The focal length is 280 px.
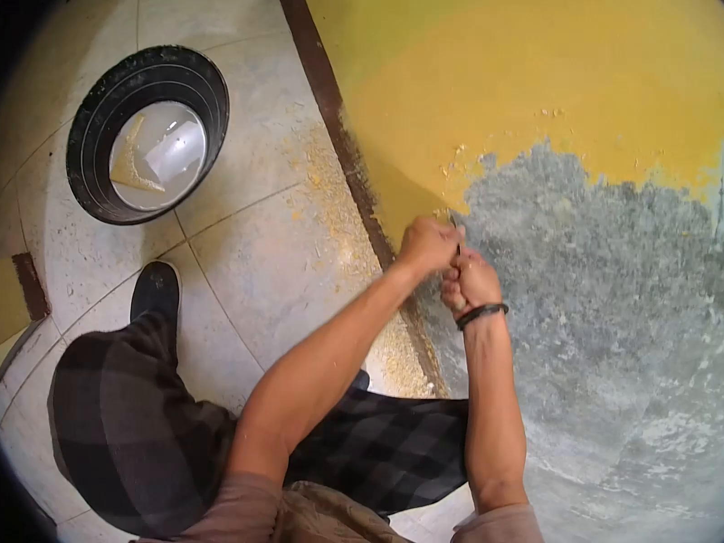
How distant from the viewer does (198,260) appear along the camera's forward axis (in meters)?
0.48

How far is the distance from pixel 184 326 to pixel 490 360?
21.22 inches

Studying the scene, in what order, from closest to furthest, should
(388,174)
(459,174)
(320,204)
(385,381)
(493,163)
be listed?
(493,163)
(459,174)
(388,174)
(320,204)
(385,381)

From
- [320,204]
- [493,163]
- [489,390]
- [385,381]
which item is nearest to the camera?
[489,390]

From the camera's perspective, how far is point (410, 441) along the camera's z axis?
0.35 m

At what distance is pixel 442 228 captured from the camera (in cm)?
39.3

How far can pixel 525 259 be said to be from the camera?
348 millimetres

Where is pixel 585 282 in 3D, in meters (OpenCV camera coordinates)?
(0.288, 0.015, 0.276)

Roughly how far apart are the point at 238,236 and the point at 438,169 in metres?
0.39

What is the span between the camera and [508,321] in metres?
0.43

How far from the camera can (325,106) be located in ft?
1.77

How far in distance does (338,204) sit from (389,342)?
1.269 feet

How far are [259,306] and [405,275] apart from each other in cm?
35.8

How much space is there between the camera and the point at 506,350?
29.0cm

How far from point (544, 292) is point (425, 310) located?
12.90 inches

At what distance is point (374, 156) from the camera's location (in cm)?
50.7

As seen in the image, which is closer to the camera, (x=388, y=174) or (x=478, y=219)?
(x=478, y=219)

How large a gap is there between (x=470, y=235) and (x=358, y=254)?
30.6cm

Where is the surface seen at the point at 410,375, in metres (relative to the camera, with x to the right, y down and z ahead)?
(0.144, 0.320, 0.804)

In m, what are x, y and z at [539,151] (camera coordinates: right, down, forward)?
(0.202, -0.142, 0.255)

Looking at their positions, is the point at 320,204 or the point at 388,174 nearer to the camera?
the point at 388,174

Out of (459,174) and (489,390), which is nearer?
(489,390)

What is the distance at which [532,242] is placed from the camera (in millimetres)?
324
